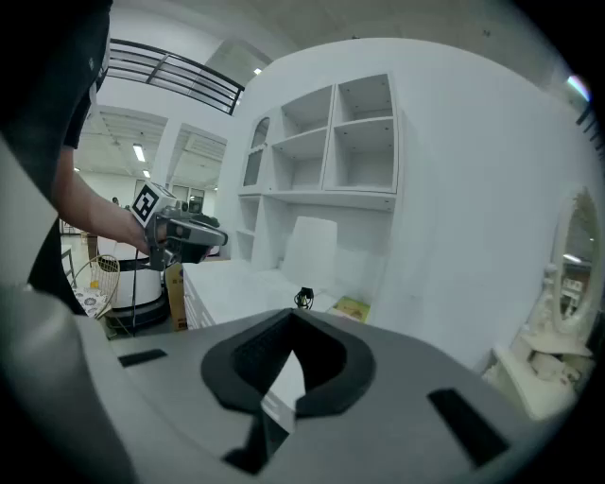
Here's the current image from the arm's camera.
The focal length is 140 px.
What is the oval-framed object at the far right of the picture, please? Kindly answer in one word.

mirror

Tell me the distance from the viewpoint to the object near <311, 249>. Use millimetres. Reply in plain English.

348 millimetres or so.

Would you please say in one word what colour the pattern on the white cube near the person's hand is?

black

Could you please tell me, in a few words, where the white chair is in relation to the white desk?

next to the desk

